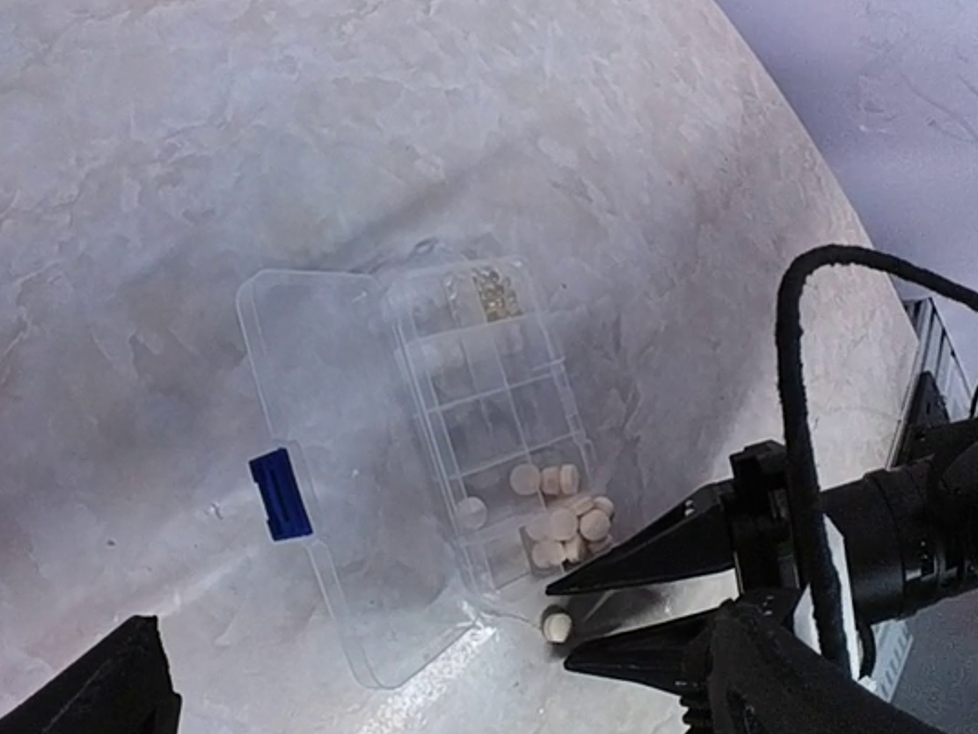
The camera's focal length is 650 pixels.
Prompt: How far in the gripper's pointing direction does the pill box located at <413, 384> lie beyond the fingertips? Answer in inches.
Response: About 5.9in

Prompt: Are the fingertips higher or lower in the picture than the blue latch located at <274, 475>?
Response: Lower

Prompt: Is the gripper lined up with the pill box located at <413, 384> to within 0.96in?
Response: No

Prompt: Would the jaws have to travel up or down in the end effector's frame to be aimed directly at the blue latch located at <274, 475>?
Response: Down

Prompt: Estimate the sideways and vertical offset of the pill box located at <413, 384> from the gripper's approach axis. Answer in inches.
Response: Left 0.3in and down 1.5in

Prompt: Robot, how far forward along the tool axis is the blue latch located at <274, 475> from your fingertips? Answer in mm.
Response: About 77mm

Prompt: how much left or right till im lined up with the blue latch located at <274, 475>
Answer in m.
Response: Left 0.045m

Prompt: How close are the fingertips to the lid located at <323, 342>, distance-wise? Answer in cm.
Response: About 15.2cm

